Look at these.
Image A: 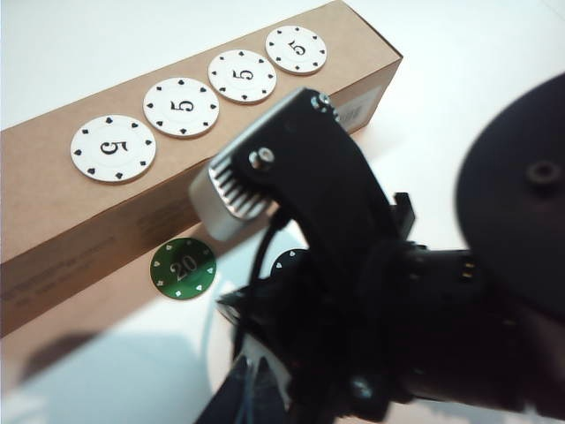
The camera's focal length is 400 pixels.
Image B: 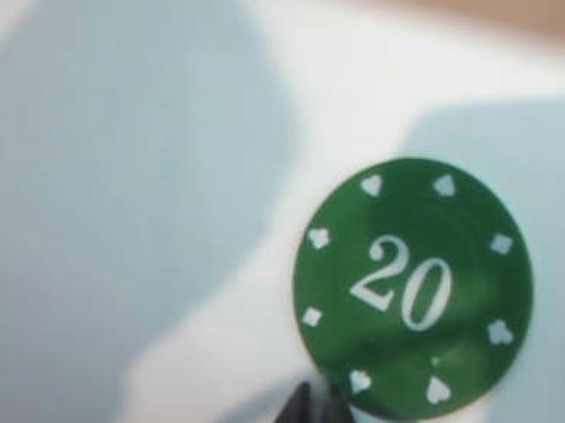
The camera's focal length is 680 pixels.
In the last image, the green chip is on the right.
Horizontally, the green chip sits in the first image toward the left.
